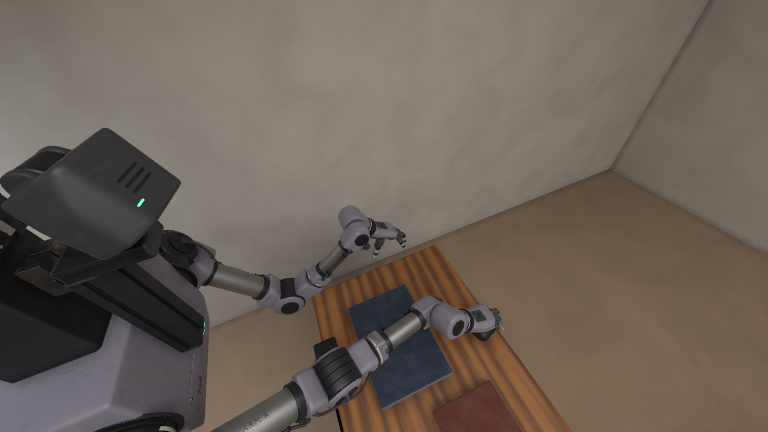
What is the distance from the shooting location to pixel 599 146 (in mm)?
2356

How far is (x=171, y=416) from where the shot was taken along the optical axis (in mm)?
407

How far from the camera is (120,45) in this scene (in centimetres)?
87.6

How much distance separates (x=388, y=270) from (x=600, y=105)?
206.1 cm

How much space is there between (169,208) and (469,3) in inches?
64.34

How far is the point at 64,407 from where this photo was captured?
34.2 cm

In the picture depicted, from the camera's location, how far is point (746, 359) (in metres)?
1.48

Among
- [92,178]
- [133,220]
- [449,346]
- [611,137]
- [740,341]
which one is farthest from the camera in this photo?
[611,137]

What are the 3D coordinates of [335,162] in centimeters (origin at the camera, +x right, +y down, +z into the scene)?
(-25.6, -28.3, 145.1)

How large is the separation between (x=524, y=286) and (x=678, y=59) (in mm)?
1985

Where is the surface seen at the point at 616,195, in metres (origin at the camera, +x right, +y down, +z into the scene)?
(2.050, -0.181, 2.421)

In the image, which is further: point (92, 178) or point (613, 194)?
point (613, 194)

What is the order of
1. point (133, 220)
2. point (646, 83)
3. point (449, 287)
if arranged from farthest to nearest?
point (646, 83) > point (449, 287) > point (133, 220)

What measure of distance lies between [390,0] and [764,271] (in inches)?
112.88

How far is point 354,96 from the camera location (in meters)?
1.27

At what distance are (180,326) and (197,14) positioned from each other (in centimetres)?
98.7

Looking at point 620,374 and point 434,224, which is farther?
point 434,224

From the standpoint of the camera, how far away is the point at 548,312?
175.6 cm

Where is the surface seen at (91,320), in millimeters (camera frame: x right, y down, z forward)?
(-419, 150, 393)

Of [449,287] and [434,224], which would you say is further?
[434,224]

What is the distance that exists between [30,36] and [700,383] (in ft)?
10.09

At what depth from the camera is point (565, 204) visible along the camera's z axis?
2.40m

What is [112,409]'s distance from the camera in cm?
34.6
